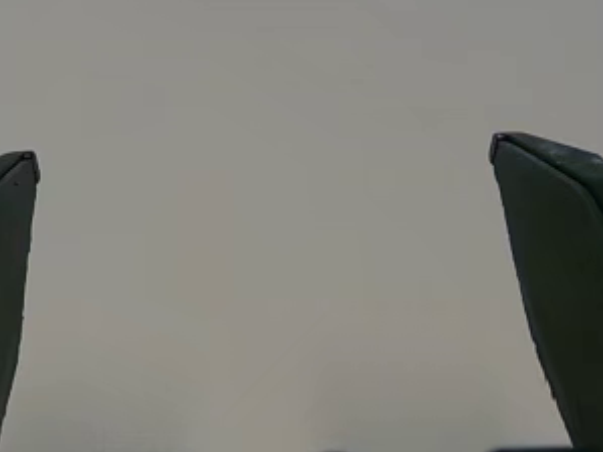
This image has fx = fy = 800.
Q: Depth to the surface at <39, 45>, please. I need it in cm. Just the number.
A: 32.5
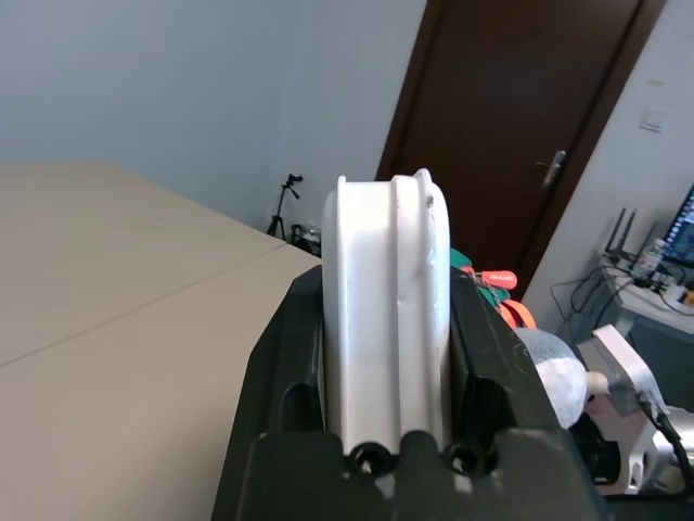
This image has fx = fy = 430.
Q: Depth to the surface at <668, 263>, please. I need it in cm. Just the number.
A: 176.7
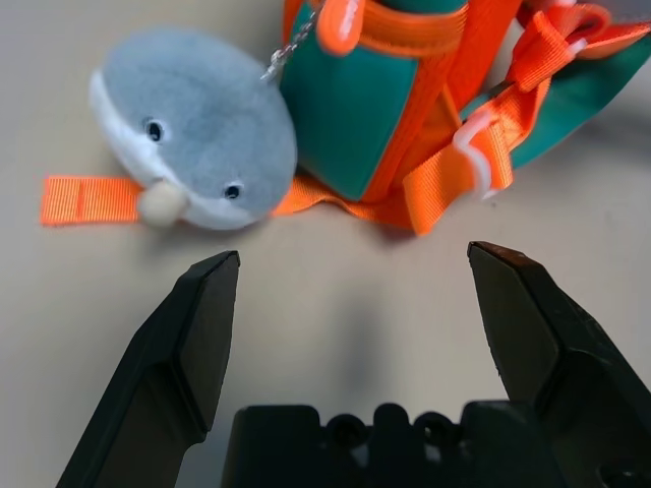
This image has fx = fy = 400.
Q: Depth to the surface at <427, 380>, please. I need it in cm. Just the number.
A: 17.4
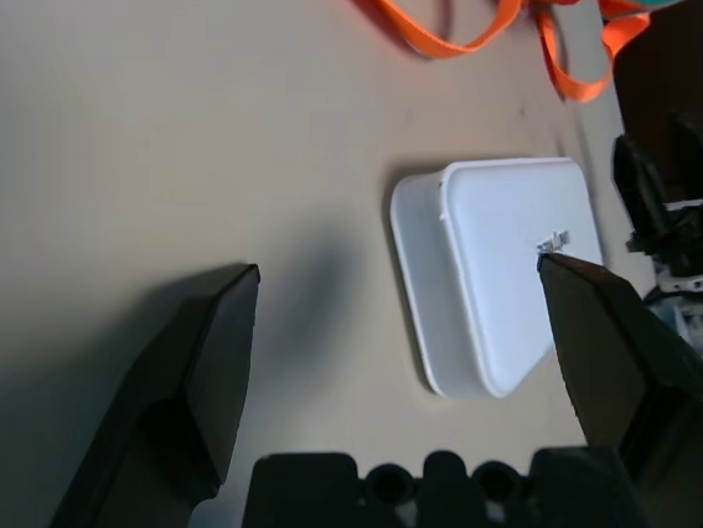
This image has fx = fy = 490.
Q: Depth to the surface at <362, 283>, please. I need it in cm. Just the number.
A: 16.3
